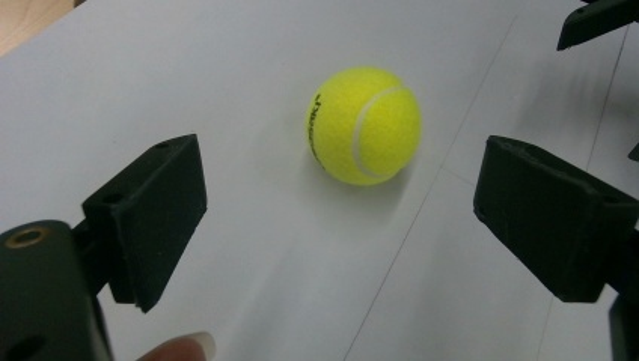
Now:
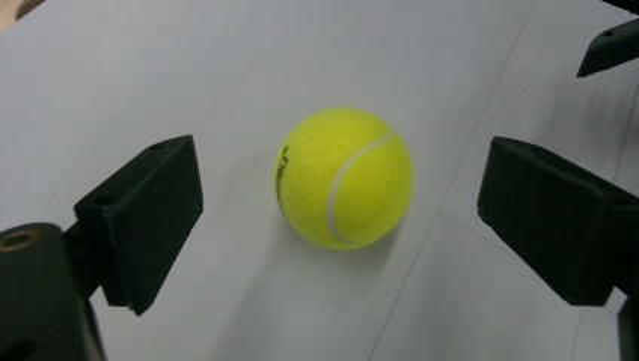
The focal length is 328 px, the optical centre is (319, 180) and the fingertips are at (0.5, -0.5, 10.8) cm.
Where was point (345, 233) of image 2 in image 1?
[367, 161]
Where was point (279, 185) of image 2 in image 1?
[312, 126]
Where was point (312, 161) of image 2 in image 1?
[342, 101]
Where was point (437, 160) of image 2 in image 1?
[441, 125]
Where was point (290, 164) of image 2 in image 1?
[322, 106]
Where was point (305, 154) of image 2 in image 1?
[335, 96]
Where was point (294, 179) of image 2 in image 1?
[327, 117]
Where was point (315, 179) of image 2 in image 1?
[344, 115]
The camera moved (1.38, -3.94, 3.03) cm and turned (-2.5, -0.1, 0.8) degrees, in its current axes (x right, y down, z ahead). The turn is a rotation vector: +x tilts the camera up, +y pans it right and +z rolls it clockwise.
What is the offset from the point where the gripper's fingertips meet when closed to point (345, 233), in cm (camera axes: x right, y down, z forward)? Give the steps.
Match in image 1: (367, 161)
Lens distortion: small
Corrected for the turn = (367, 161) rotated by (2.5, 0.1, -0.8) degrees = (367, 146)
Parallax in y = 146 - 233 = -87 px
Pixels from centre = 146 - 180 = -34 px
Depth = (focal length × move down - pixels from centre × move ahead) / parallax = (328 × (-3.94) - (-34) × 3.03) / (-87) = (-1292.32 - (-103.02)) / (-87) = -1189.3 / (-87) = 13.7 cm
Right of the camera = (x - centre x) × depth / focal length = (345 - 319) × 13.7 / 328 = 1.1 cm
Down from the camera = (y - centre y) × depth / focal length = (233 - 180) × 13.7 / 328 = 2.2 cm
From the fingertips = (right, down, depth) - fingertips = (1.1, 2.2, 13.7) - (0.5, -0.5, 10.8) = (0.6, 2.7, 2.9) cm
Between the fingers? no
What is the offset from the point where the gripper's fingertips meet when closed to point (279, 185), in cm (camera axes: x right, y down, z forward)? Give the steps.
Match in image 1: (312, 126)
Lens distortion: small
Corrected for the turn = (312, 126) rotated by (2.5, 0.1, -0.8) degrees = (312, 111)
Parallax in y = 111 - 185 = -74 px
Pixels from centre = 111 - 180 = -69 px
Depth = (focal length × move down - pixels from centre × move ahead) / parallax = (328 × (-3.94) - (-69) × 3.03) / (-74) = (-1292.32 - (-209.07)) / (-74) = -1083.25 / (-74) = 14.6 cm
Right of the camera = (x - centre x) × depth / focal length = (279 - 319) × 14.6 / 328 = -1.8 cm
Down from the camera = (y - centre y) × depth / focal length = (185 - 180) × 14.6 / 328 = 0.2 cm
From the fingertips = (right, down, depth) - fingertips = (-1.8, 0.2, 14.6) - (0.5, -0.5, 10.8) = (-2.3, 0.7, 3.8) cm
Between the fingers? no
